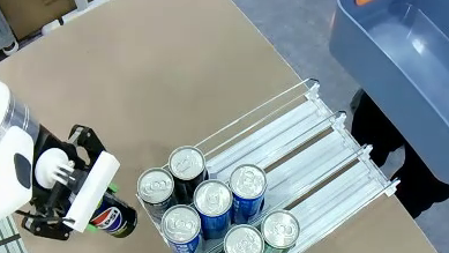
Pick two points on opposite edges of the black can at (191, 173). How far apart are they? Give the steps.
Actual size ≈ 4.6 cm
Endpoints: (173, 178), (206, 170)
Size in the image = √((206 - 173)² + (178 - 170)²) = 34 px
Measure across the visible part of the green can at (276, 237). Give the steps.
Actual size ≈ 4.3 cm
Endpoints: (263, 237), (297, 237)
Size in the image = 297 - 263 = 34 px
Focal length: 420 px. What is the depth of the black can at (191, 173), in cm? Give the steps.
Depth = focal length × actual size / size in the image = 420 × 4.6 / 34 = 56.8 cm
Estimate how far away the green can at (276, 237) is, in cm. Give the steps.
Depth = focal length × actual size / size in the image = 420 × 4.3 / 34 = 53.1 cm
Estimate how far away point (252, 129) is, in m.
0.740
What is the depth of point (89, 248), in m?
0.648
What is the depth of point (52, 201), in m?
0.359
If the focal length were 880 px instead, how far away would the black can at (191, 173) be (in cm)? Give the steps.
Depth = focal length × actual size / size in the image = 880 × 4.6 / 34 = 119.1 cm
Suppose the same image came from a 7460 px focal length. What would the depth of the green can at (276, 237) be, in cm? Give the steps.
Depth = focal length × actual size / size in the image = 7460 × 4.3 / 34 = 943.5 cm
